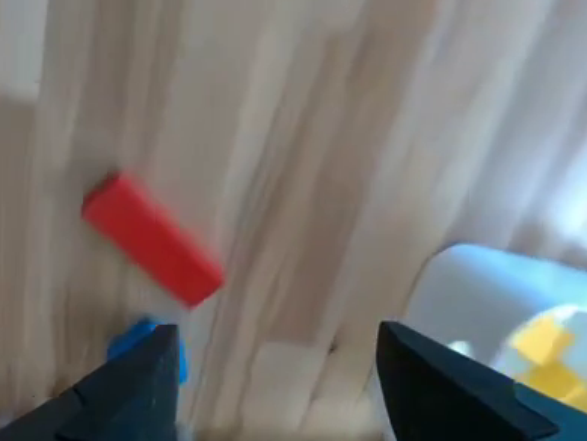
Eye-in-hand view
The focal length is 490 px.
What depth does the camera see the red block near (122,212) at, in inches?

9 in.

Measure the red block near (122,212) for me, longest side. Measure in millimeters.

78 mm.

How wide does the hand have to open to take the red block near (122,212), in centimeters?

3 cm.

